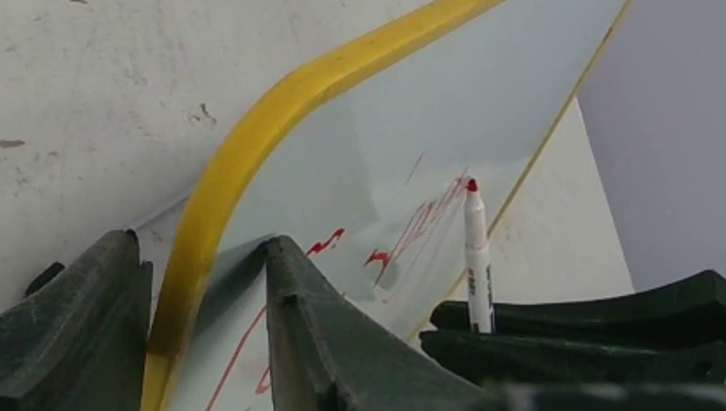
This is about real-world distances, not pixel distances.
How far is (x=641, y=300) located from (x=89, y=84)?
277mm

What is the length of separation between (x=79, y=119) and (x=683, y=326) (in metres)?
0.28

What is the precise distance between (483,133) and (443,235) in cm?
6.6

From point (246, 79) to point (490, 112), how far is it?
23.7 centimetres

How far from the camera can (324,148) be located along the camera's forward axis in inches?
5.62

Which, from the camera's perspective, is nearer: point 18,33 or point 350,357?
point 350,357

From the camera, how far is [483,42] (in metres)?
0.19

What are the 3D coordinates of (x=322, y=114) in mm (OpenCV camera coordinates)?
(-7, -16, 131)

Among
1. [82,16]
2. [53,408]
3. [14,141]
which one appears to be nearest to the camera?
[53,408]

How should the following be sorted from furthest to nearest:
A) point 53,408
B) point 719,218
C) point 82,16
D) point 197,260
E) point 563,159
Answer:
point 719,218, point 563,159, point 82,16, point 197,260, point 53,408

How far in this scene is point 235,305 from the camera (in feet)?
0.49

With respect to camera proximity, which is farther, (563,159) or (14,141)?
(563,159)

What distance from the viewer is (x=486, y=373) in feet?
1.17

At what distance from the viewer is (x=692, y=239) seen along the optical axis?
37.23 inches

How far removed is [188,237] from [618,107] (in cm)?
91.5

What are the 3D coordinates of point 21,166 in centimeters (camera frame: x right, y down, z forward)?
(-15.4, -1.7, 31.9)

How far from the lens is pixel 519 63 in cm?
24.6

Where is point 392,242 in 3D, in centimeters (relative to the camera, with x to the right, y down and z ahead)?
(0.8, 1.2, 24.4)

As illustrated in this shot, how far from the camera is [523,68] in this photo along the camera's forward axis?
254 mm

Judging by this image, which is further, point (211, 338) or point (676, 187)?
point (676, 187)

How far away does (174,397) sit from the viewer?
0.15 m

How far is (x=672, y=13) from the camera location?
920mm
